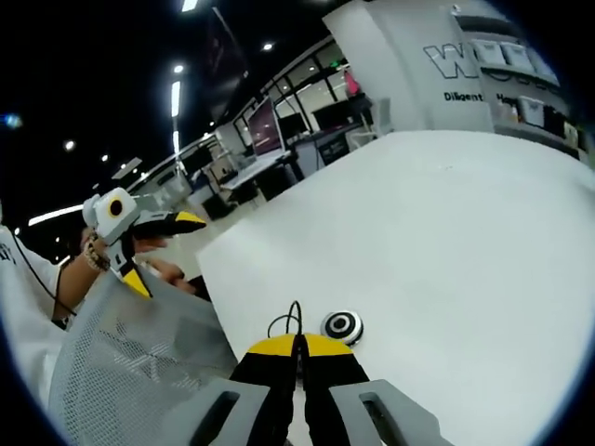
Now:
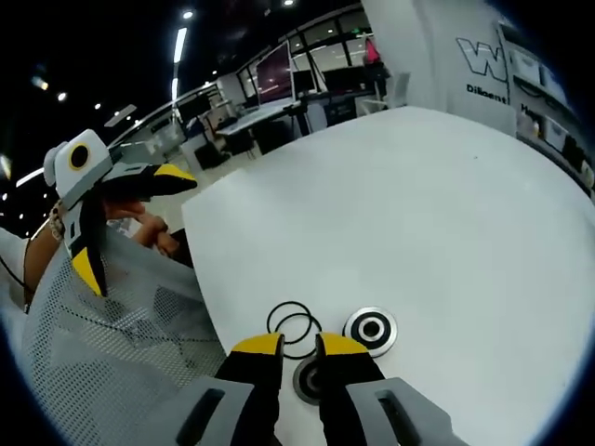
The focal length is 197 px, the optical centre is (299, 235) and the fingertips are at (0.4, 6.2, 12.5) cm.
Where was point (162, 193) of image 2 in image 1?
[182, 232]
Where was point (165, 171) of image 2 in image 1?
[183, 217]
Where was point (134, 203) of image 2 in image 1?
[159, 240]
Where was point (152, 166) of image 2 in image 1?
[172, 214]
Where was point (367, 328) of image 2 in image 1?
[337, 323]
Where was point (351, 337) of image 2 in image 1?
[327, 333]
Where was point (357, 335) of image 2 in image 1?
[329, 330]
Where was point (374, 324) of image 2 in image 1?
[342, 320]
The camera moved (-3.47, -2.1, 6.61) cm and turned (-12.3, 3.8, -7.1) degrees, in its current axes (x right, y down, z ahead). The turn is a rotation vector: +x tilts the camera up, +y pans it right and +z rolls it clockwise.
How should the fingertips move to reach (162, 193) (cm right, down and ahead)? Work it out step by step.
Same point in image 1: (182, 232)
Lens distortion: too large to triangulate
Estimated depth ≈ 16.4 cm
Right of the camera ≈ -14.2 cm
Down from the camera ≈ -4.3 cm
From the fingertips = (right, down, depth) - fingertips = (-14.2, -4.3, 16.4) - (0.4, 6.2, 12.5) = (-14.6, -10.5, 3.9) cm
Between the fingers? no
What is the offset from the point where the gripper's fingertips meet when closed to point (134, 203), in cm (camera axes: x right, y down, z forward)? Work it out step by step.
Same point in image 1: (159, 240)
Lens distortion: too large to triangulate
Estimated depth ≈ 17.1 cm
Right of the camera ≈ -19.7 cm
Down from the camera ≈ -3.7 cm
From the fingertips = (right, down, depth) - fingertips = (-19.7, -3.7, 17.1) - (0.4, 6.2, 12.5) = (-20.1, -9.9, 4.6) cm
Between the fingers? no
